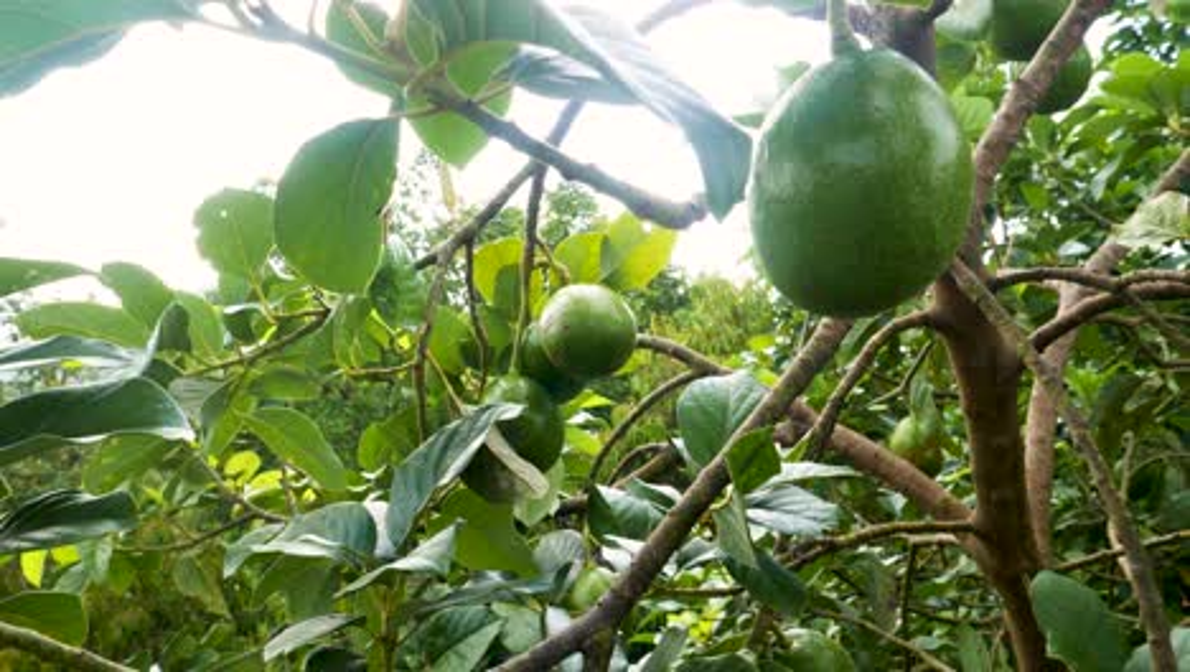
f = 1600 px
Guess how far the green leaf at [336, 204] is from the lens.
Approx. 95.5 centimetres.

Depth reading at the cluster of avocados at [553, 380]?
Approx. 119.6 centimetres.

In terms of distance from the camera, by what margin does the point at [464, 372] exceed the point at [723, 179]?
Approx. 48.0 centimetres.

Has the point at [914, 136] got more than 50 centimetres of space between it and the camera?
Yep.

